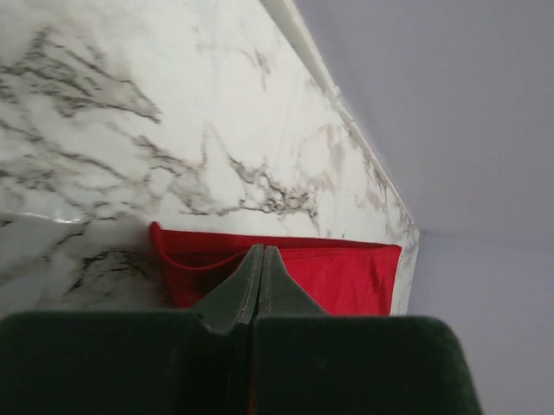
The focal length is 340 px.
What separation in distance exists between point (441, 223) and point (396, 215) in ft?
0.580

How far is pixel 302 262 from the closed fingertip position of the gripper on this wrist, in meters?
0.077

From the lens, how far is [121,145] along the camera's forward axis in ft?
0.340

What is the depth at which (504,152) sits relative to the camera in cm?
28.5

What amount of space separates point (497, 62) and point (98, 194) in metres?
0.210

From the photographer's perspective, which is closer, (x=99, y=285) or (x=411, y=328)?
(x=411, y=328)

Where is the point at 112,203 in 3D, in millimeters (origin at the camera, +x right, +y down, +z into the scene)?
(-51, -2, 104)

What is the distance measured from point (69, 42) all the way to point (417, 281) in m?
0.743

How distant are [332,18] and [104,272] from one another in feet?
0.557

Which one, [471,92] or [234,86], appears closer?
[234,86]

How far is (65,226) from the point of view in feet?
0.304

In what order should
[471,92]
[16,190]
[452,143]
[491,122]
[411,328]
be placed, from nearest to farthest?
[411,328] < [16,190] < [471,92] < [491,122] < [452,143]

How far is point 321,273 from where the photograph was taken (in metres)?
0.253

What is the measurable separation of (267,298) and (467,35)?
0.569 ft

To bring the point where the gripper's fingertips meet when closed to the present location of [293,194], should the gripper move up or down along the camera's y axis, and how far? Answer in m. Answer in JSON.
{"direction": "up", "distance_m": 0.029}

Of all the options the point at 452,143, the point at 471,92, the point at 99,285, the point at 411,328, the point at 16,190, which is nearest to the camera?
the point at 411,328

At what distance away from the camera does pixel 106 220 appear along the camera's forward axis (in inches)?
4.05

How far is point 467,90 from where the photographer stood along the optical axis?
0.216 metres

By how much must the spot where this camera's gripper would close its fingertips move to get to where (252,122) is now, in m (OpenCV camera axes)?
(-0.006, -0.061, 0.009)

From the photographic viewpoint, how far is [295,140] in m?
0.196

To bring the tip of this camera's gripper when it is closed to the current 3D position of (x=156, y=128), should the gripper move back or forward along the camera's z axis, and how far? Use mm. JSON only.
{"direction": "back", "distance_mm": 36}

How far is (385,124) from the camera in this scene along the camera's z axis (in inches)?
11.36

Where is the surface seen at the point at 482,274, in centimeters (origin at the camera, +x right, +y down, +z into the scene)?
(40.3, 12.5, 66.6)

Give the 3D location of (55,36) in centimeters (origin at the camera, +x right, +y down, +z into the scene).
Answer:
(-5.6, -4.4, 8.4)

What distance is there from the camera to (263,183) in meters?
0.174

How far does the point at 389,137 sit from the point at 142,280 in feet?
0.855
